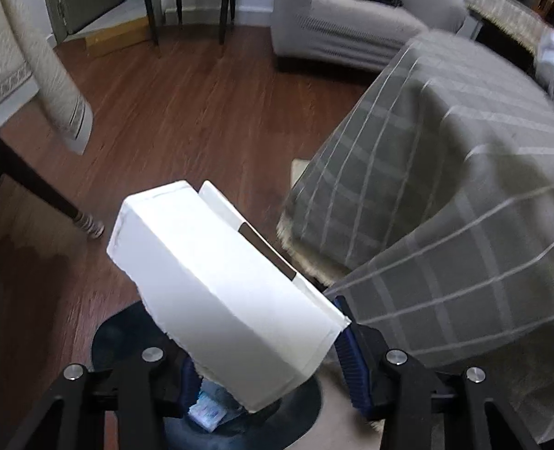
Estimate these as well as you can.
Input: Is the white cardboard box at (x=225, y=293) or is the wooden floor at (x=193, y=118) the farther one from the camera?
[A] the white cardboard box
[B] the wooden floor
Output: [B] the wooden floor
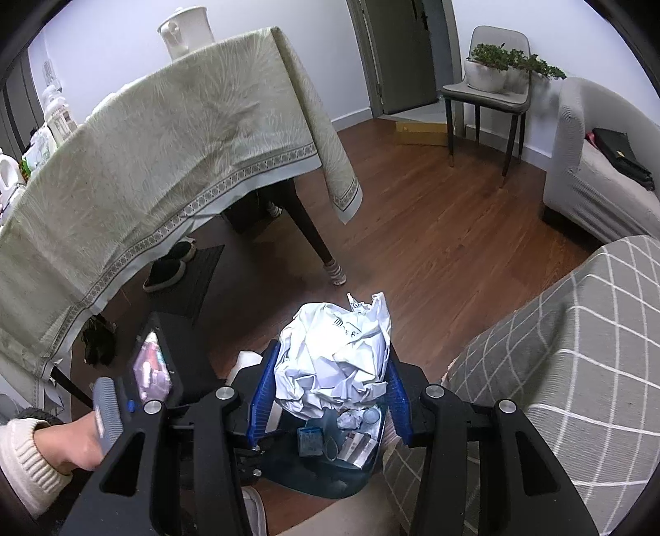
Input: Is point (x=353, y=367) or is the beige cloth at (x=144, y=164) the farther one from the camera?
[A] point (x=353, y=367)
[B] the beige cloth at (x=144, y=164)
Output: [B] the beige cloth at (x=144, y=164)
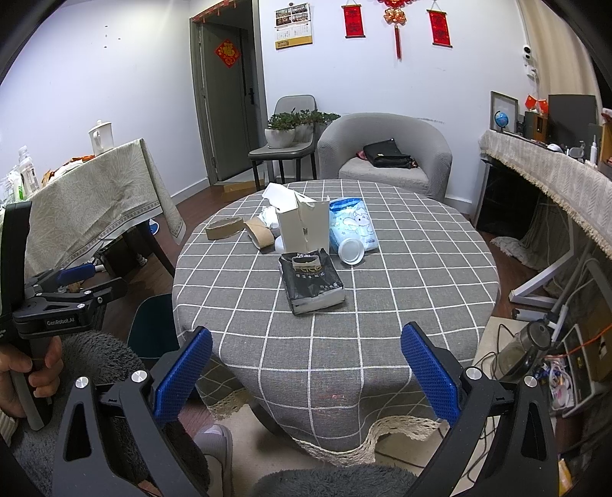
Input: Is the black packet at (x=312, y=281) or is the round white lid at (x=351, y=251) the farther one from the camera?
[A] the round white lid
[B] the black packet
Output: [A] the round white lid
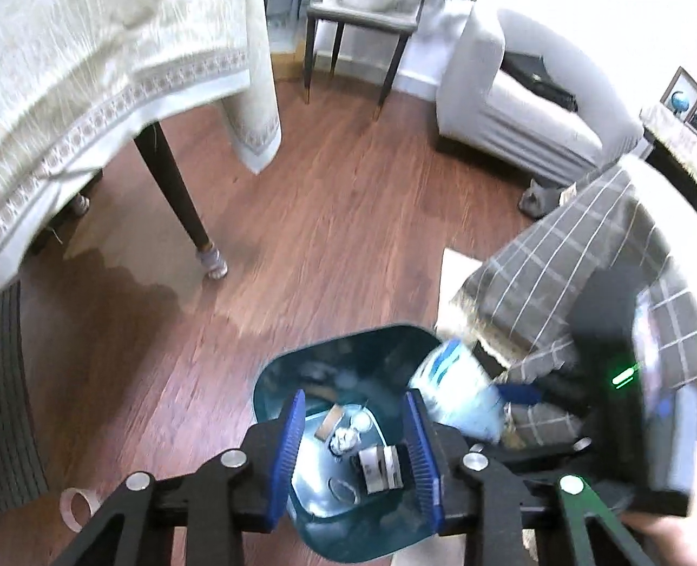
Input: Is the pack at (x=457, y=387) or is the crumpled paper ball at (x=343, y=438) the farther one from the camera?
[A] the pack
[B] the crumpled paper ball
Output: [B] the crumpled paper ball
